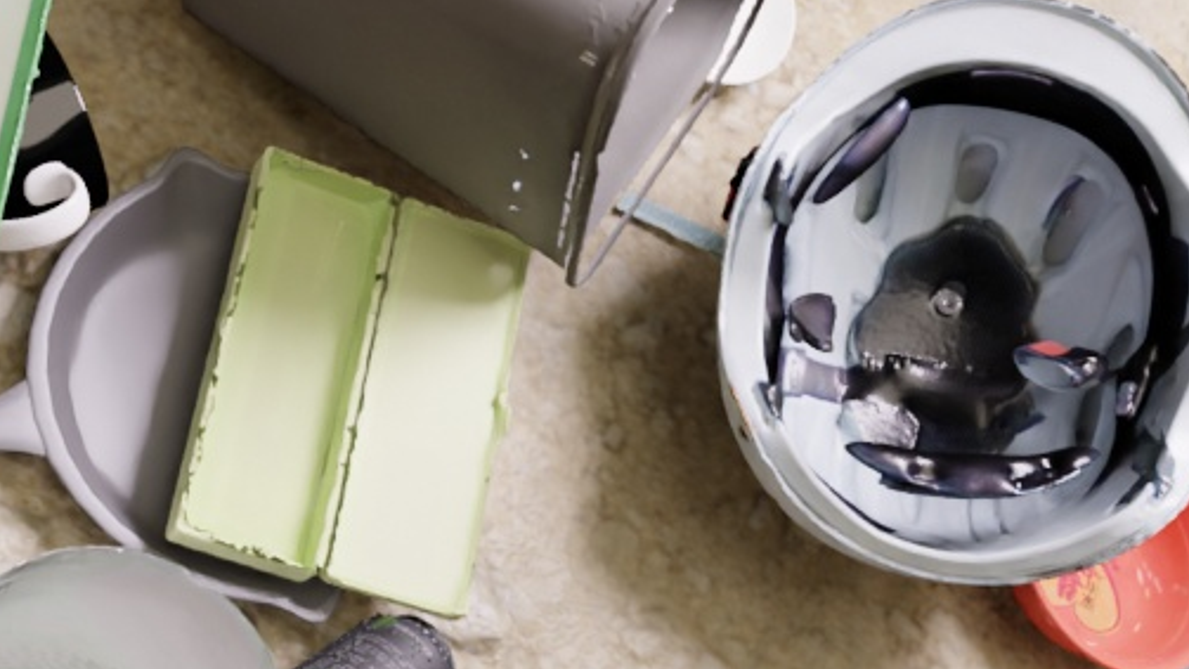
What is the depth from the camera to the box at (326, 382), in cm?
93.7
